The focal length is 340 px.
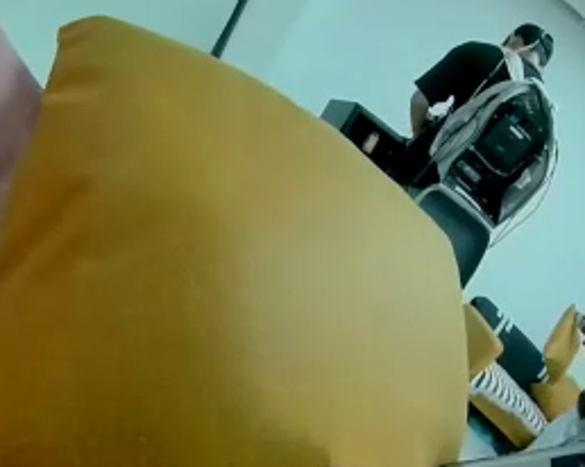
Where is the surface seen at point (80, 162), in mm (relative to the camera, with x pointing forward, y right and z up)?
(111, -75, 30)

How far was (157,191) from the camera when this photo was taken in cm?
11.1

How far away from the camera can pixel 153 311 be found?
89 mm

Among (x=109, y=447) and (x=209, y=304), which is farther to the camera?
(x=209, y=304)

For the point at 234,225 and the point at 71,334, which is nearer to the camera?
the point at 71,334

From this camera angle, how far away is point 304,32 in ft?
5.497

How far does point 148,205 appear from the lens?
0.352ft

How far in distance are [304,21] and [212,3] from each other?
1.589 ft

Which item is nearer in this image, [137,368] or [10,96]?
[137,368]

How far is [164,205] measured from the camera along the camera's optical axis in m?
0.109

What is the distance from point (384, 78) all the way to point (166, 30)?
1733mm

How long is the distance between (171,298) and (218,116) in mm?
94

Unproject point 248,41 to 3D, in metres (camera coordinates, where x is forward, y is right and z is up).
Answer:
(1.596, -0.152, 0.903)

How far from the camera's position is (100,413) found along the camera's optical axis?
71 millimetres

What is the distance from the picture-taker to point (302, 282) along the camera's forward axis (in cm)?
12.8

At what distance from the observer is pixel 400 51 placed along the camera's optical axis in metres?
2.427

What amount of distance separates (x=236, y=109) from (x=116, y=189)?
0.249 feet

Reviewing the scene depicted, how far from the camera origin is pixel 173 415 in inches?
3.09

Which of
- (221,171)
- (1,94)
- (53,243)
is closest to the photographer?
(53,243)

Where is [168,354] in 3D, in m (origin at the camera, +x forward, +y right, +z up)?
(0.085, -0.032, -0.033)

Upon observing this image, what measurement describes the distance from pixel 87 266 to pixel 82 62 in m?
0.121

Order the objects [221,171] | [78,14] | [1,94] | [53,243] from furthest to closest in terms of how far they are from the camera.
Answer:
[78,14] > [1,94] > [221,171] > [53,243]
